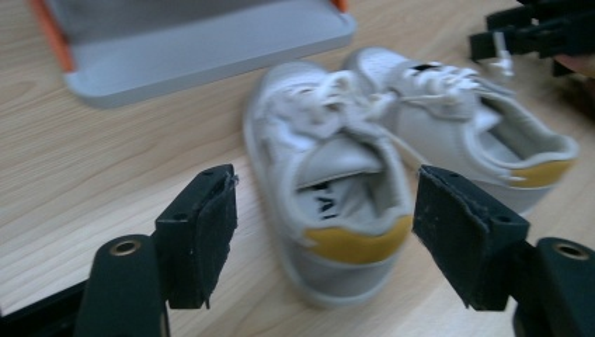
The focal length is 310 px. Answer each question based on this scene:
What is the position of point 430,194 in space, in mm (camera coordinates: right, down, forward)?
(40, 8, 93)

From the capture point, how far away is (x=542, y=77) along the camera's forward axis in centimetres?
30.6

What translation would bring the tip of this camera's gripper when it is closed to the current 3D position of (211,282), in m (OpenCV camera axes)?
(-0.032, 0.022, -0.035)

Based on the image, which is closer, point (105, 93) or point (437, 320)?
point (437, 320)

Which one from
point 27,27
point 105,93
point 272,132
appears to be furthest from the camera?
point 27,27

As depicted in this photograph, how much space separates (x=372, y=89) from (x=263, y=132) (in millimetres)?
88

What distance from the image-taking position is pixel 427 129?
0.184 metres

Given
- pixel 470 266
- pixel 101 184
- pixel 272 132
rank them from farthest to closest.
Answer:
pixel 101 184 → pixel 272 132 → pixel 470 266

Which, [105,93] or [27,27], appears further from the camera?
[27,27]

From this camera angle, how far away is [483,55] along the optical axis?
28.9 cm

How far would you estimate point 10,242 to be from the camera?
16.0cm

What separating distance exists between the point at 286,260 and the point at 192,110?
0.130m

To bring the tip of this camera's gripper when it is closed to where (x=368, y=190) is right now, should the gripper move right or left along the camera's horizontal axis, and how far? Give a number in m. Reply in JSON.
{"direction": "right", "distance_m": 0.028}

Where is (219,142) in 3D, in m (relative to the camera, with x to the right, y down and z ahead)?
(-0.054, -0.018, 0.212)

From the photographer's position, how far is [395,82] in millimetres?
197

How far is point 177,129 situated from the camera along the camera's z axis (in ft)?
0.697

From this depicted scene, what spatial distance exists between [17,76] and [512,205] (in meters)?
0.340

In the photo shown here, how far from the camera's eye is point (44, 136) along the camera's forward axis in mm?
195

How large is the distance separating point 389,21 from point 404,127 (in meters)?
0.182

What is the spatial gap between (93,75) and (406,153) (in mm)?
226

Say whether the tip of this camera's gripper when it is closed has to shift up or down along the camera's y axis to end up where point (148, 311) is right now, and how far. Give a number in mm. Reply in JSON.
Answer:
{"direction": "down", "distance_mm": 17}

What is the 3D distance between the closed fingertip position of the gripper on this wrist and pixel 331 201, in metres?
0.048

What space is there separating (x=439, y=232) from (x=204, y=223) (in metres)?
0.066

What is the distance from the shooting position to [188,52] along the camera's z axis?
0.243 metres

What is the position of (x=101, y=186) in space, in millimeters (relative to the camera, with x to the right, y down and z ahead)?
(-119, 10, 183)

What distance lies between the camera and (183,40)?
250mm

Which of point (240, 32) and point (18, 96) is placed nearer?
point (18, 96)
